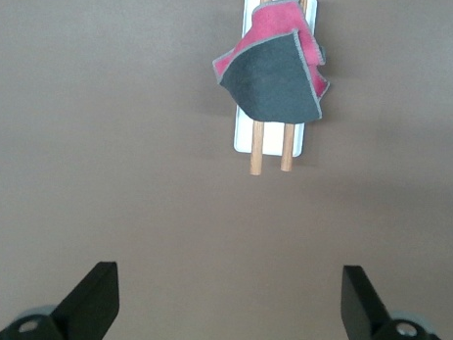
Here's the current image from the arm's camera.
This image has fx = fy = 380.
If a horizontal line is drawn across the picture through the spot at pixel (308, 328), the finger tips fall above it.
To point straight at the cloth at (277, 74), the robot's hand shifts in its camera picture up.
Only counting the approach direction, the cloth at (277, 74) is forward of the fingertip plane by 28 cm.
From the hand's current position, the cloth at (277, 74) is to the right.
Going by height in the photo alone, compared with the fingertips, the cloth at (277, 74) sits higher.
